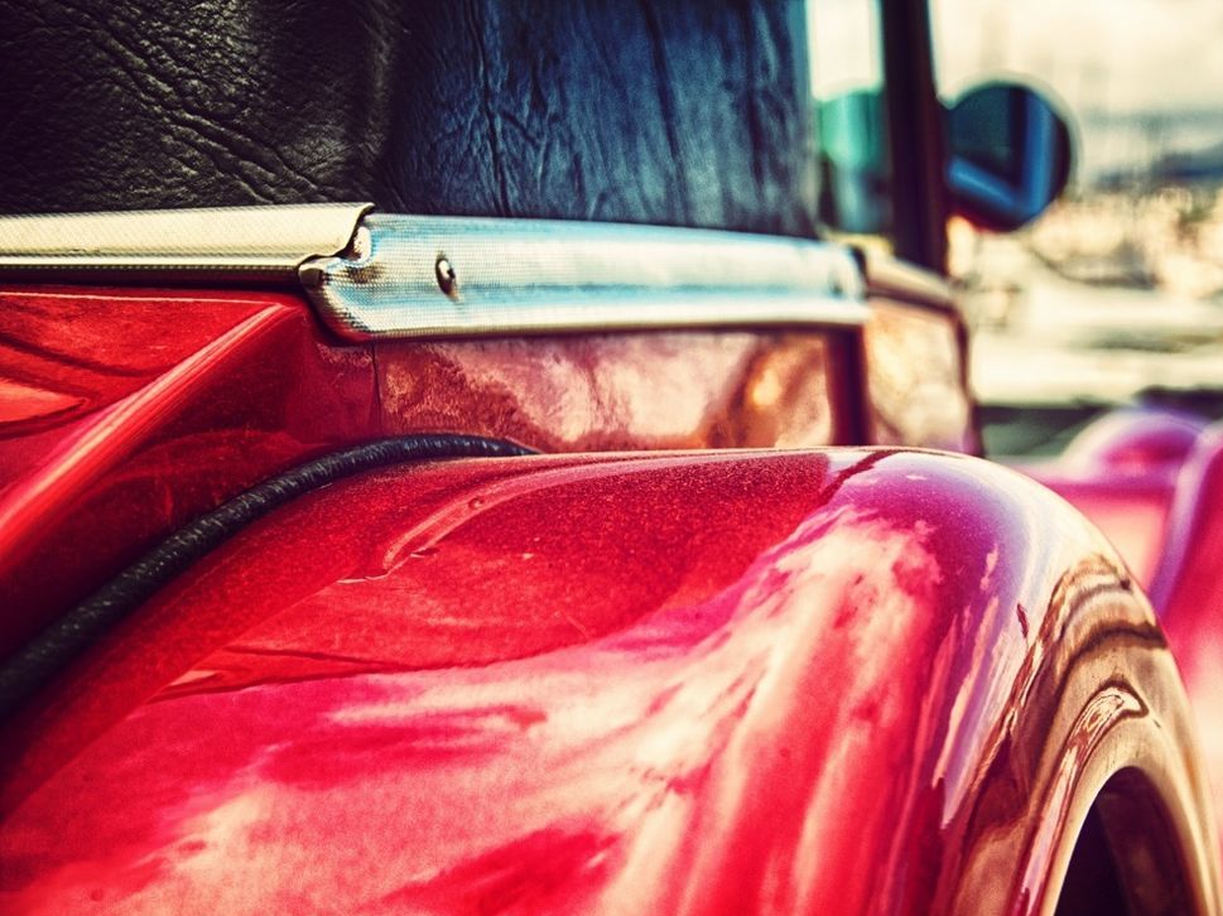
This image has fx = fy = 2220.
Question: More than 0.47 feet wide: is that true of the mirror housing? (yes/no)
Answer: No

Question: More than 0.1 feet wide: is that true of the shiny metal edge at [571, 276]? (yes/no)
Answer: Yes

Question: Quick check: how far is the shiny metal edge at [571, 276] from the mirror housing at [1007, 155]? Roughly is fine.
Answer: 2 feet

